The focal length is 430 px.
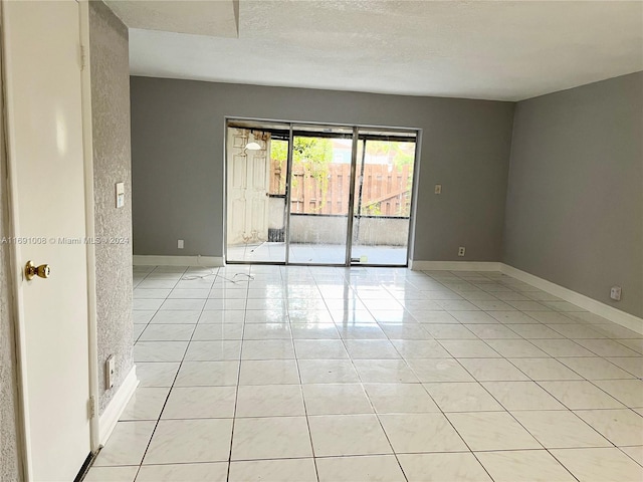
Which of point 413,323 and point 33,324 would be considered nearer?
point 33,324

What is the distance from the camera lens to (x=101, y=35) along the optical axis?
1939 mm

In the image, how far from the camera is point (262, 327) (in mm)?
3588

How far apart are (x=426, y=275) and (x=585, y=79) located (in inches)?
112

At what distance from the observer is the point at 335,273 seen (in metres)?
5.73

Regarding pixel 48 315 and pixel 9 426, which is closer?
pixel 9 426

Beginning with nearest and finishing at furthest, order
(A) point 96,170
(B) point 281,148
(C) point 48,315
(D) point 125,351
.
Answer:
(C) point 48,315 < (A) point 96,170 < (D) point 125,351 < (B) point 281,148

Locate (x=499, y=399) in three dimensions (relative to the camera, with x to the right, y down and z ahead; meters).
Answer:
(1.07, 0.95, 2.57)

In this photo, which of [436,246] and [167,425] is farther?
[436,246]

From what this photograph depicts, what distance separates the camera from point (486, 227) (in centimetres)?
611

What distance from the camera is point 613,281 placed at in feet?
13.6

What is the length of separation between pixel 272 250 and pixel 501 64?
3.65 metres

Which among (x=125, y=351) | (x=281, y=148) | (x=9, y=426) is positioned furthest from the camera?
(x=281, y=148)

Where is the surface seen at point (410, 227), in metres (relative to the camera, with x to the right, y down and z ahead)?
(1.28, -0.20, 6.19)

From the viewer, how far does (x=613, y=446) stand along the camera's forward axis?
2162mm

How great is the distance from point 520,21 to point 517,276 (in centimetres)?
369

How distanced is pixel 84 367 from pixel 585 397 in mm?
2781

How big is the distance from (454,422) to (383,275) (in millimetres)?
3446

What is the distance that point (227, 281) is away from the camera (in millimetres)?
5047

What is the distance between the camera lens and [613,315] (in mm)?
4117

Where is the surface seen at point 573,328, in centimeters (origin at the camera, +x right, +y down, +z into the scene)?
(226, 79, 386)

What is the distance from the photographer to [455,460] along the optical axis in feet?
6.59

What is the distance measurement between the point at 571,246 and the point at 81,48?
4833 mm
